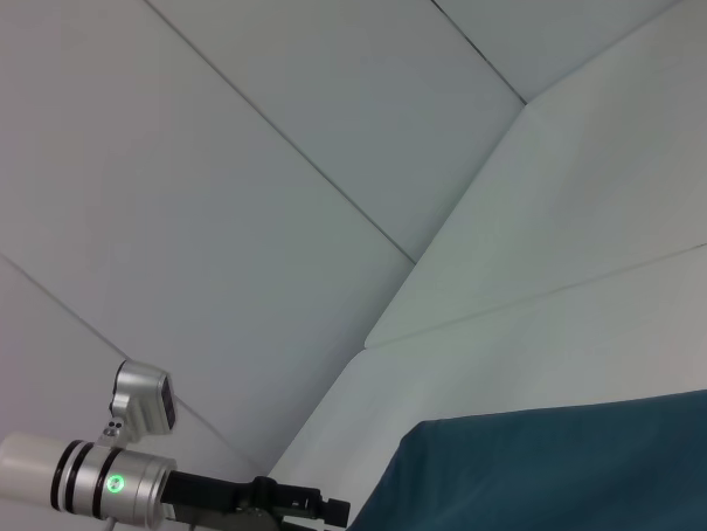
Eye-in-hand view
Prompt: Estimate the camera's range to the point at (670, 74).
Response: The depth is 0.843 meters.

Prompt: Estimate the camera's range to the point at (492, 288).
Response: The depth is 0.781 meters.

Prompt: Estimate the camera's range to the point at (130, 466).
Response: The depth is 0.546 meters.

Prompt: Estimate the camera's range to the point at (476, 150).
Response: The depth is 1.245 meters.

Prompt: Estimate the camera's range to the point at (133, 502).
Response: The depth is 0.531 meters.

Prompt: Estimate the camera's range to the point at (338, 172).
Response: The depth is 1.122 meters.

